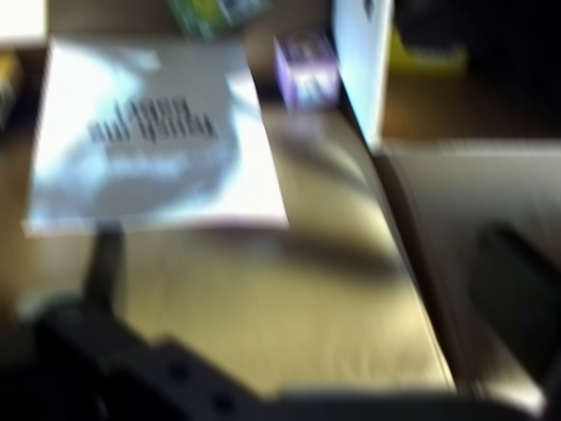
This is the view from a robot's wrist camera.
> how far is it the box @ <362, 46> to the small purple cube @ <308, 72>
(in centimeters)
13.8
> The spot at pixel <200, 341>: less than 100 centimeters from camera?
Yes
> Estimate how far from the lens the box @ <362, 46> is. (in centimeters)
64.5
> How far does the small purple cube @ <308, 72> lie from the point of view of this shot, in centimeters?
77.4
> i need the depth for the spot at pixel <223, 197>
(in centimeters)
58.2
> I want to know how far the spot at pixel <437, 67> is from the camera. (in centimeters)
74.6
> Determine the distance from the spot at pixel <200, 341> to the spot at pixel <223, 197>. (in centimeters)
13.3
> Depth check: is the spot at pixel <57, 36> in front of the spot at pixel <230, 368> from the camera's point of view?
No
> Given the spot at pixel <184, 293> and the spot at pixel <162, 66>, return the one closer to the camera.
spot at pixel <184, 293>
